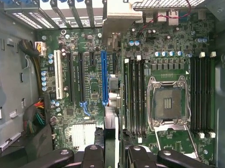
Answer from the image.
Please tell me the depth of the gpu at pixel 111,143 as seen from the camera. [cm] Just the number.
12.9
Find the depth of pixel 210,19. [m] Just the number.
0.318
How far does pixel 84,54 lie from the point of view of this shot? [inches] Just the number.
12.1
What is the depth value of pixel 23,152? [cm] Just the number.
19.7
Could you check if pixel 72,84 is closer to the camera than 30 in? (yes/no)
yes
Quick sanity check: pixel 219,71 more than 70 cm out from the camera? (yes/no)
no
